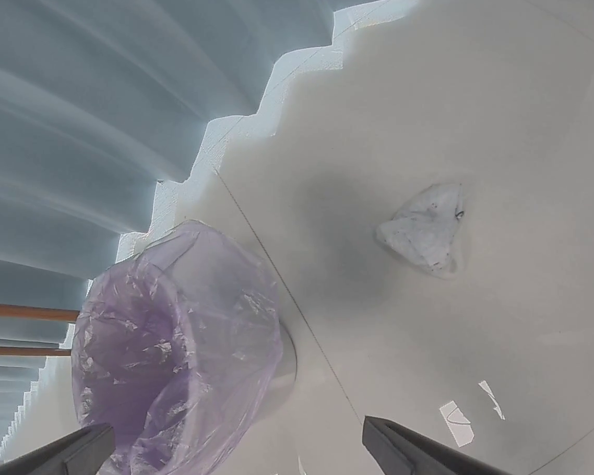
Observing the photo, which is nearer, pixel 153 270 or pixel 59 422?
pixel 153 270

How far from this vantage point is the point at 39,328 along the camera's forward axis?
1.801 ft

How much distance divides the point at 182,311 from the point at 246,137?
1.478 feet

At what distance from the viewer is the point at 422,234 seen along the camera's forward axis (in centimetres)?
30.9

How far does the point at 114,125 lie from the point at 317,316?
0.464 meters

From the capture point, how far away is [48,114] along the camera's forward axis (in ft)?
1.097

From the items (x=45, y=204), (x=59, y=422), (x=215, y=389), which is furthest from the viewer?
(x=59, y=422)

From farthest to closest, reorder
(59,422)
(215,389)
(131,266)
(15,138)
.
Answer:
(59,422), (15,138), (131,266), (215,389)

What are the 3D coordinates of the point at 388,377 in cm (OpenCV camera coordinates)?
(12.0, 16.7, 30.6)

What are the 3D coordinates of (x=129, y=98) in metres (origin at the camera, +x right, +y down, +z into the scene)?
(-0.279, -0.263, 0.408)

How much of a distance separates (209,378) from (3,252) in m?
0.588

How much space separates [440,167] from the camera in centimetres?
36.2

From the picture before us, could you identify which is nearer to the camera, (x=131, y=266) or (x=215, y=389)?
(x=215, y=389)

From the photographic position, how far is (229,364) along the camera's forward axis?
0.199m

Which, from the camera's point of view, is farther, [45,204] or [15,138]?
[45,204]

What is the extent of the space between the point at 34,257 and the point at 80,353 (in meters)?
0.383

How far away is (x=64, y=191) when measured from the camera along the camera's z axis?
0.400m

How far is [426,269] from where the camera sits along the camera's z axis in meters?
0.303

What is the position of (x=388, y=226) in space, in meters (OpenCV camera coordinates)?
(0.114, -0.016, 0.344)

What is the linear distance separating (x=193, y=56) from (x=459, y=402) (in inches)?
24.83

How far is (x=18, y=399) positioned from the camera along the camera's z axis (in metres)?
0.684

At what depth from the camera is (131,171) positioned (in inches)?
20.95

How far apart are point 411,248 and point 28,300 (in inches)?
34.31
